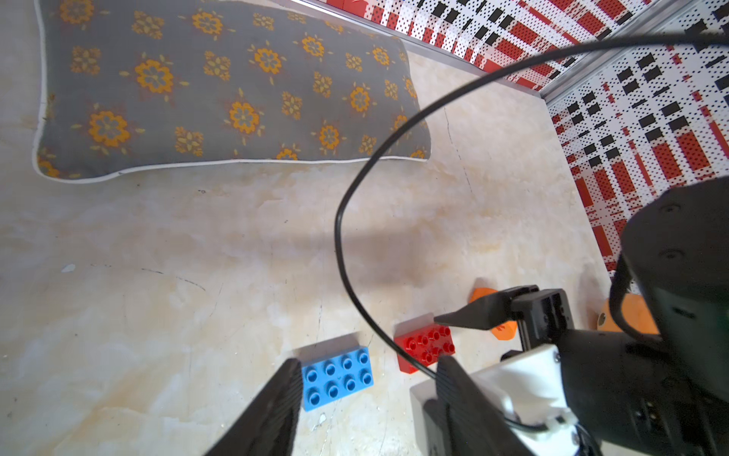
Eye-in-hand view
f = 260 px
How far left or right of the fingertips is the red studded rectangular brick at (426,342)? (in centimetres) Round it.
With respect to the gripper tips, the lateral displacement of the red studded rectangular brick at (426,342) is 6 cm to the right.
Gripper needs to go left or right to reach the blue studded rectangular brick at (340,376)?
In this image, the blue studded rectangular brick at (340,376) sits on the gripper's left.
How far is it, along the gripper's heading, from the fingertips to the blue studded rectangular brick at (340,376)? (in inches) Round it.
Only counting the approach direction, the blue studded rectangular brick at (340,376) is forward of the fingertip plane by 3 in.
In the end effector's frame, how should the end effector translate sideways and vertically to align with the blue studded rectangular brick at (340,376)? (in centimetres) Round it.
In the gripper's own frame, pointing the fingers straight at the blue studded rectangular brick at (340,376) calls for a shift of 2 cm to the left and 12 cm down.
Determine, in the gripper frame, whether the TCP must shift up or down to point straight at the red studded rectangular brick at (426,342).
In the gripper frame, the vertical direction toward the red studded rectangular brick at (426,342) is down.
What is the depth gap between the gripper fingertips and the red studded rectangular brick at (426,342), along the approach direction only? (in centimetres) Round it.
For the fingertips to be even with the red studded rectangular brick at (426,342), the arm must advance 13 cm.
